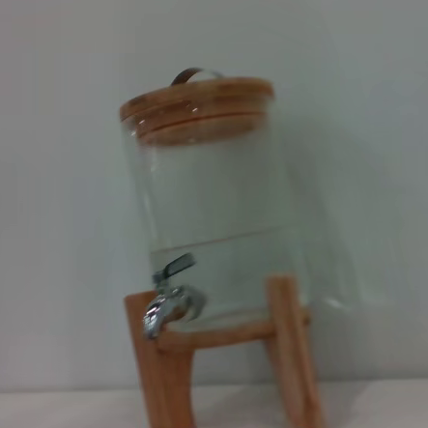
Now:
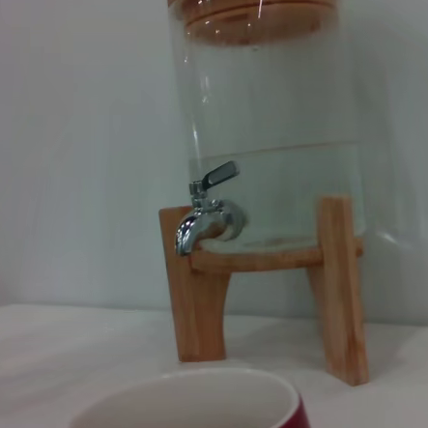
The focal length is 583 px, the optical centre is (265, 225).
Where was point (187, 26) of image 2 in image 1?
[139, 138]
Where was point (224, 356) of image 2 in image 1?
[195, 427]
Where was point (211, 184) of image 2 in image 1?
[171, 273]
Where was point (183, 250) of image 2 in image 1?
[150, 335]
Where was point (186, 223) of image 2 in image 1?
[152, 310]
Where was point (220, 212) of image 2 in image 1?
[181, 296]
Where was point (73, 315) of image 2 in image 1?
[43, 403]
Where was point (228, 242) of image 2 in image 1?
[190, 322]
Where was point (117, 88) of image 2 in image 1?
[74, 184]
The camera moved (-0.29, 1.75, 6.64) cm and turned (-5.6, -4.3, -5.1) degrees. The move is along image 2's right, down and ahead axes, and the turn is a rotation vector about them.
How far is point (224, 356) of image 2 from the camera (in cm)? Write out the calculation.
Match in image 1: (195, 427)
Lens distortion: small
Corrected for the turn = (195, 427) rotated by (5.6, 4.3, 5.1) degrees = (226, 359)
Disparity in y = 359 - 356 = 3 px, too small to triangulate
Depth by eye: about 53.9 cm
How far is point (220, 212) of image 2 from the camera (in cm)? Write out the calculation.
Match in image 1: (181, 296)
Lens distortion: small
Corrected for the turn = (181, 296) rotated by (5.6, 4.3, 5.1) degrees = (222, 233)
Disparity in y = 233 - 212 = 21 px
Pixels from centre = 233 - 225 = 8 px
Depth = (focal length * move down - pixels from centre * move ahead) / disparity = (583 * 1.75 - 8 * 6.64) / 21 = (1020.25 - 53.12) / 21 = 967.13 / 21 = 46.1 cm
